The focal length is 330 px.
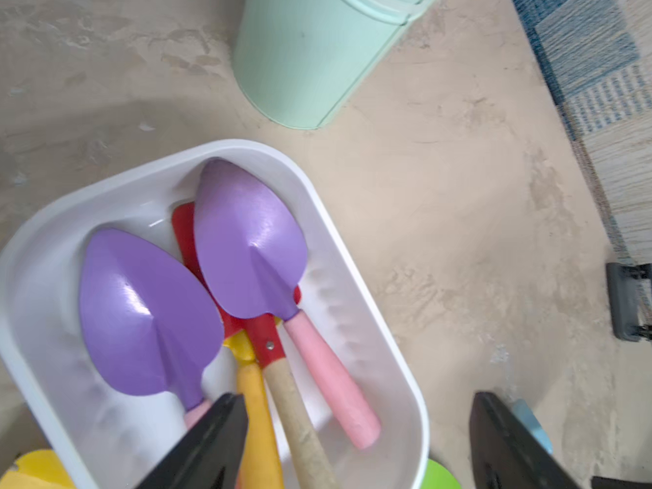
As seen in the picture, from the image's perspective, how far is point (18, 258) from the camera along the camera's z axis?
6.25 inches

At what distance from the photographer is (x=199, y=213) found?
20.5 cm

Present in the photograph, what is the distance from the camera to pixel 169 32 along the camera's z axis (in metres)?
0.265

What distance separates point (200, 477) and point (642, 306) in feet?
2.037

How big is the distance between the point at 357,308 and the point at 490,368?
19.8cm

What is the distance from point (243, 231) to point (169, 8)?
0.193 meters

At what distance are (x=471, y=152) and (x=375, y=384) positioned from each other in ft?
0.921

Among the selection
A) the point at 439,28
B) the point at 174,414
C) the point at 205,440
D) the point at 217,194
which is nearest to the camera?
the point at 205,440

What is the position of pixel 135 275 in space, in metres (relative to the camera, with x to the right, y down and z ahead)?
(-0.111, 0.016, 0.209)

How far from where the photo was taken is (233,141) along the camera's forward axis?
0.204m

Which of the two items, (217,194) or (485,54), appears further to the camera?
(485,54)

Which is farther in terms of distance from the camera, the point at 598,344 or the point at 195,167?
the point at 598,344

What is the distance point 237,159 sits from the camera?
0.215 metres

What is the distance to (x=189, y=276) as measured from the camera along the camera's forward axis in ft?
0.707

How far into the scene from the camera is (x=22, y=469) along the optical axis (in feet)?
0.615

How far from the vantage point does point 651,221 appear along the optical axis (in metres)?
0.475

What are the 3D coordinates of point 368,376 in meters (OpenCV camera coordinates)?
(0.035, 0.099, 0.269)

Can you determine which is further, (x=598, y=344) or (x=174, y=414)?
(x=598, y=344)

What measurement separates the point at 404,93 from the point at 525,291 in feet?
0.874

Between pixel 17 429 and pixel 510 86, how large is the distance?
582mm

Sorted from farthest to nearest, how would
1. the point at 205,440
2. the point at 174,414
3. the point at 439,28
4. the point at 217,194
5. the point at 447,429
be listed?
the point at 439,28 > the point at 447,429 > the point at 174,414 > the point at 217,194 > the point at 205,440

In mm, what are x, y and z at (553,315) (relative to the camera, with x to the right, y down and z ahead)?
(291, 85, 397)

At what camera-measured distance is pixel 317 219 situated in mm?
229
